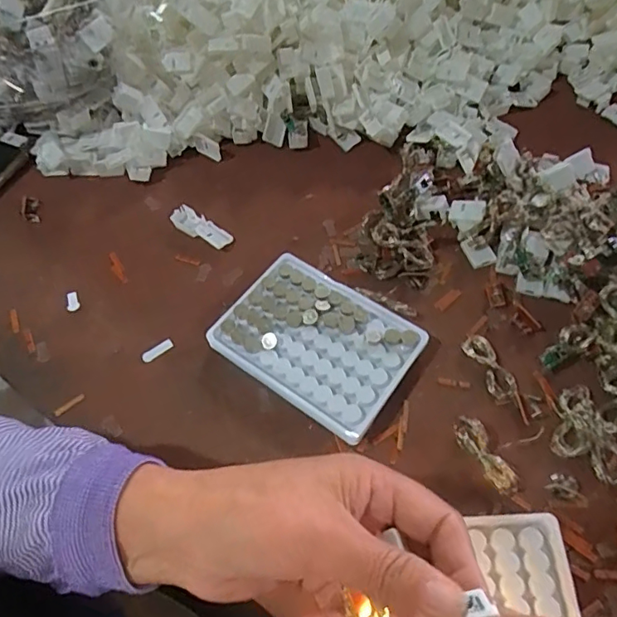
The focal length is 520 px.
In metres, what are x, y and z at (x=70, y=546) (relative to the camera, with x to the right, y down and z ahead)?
(-0.110, 0.110, 0.238)

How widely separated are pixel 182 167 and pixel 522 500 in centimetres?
39.5

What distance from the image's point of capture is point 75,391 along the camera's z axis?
0.37 metres

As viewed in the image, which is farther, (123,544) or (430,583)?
(123,544)

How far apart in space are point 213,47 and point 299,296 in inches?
10.40

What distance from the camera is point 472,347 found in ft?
1.21

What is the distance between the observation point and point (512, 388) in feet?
1.15

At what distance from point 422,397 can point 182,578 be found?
19.2 centimetres

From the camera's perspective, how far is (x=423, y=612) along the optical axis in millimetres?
192

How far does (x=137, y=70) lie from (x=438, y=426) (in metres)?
0.42

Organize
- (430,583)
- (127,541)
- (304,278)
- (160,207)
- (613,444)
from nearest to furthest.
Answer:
(430,583) → (127,541) → (613,444) → (304,278) → (160,207)

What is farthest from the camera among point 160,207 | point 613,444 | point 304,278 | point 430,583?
point 160,207

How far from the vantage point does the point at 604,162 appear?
45.1 centimetres

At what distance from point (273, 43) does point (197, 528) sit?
1.380 feet

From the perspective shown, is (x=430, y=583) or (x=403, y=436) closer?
(x=430, y=583)

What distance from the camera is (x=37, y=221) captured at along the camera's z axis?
0.46m

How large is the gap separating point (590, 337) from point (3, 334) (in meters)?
0.43

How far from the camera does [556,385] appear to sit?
0.35m

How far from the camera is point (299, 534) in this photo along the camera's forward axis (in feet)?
0.69

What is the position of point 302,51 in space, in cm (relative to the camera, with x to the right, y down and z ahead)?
(-0.6, -23.4, 47.2)

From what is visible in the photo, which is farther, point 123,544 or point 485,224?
point 485,224

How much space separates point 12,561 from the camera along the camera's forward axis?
24.7 centimetres

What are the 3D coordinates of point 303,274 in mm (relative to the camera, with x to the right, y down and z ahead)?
(-4, -26, 398)
